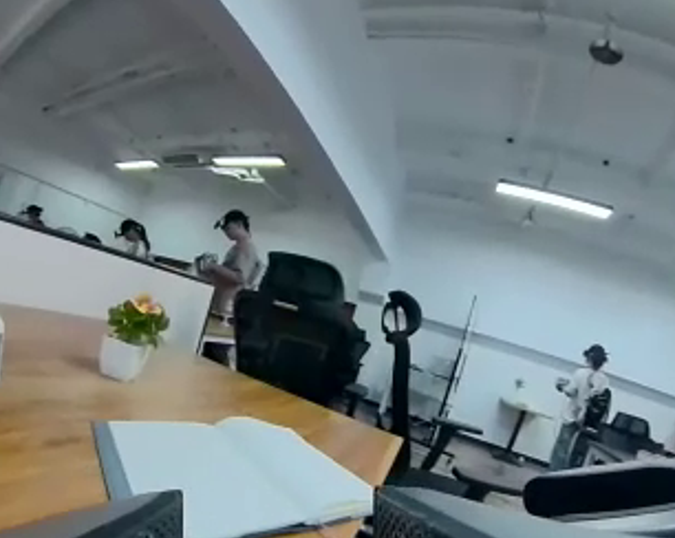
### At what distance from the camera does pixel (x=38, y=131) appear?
4.11 meters

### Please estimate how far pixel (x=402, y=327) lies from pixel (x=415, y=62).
2.82 meters

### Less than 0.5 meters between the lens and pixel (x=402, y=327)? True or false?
false

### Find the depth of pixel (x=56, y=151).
4.48 meters

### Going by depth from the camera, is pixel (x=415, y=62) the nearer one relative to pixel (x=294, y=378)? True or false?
false

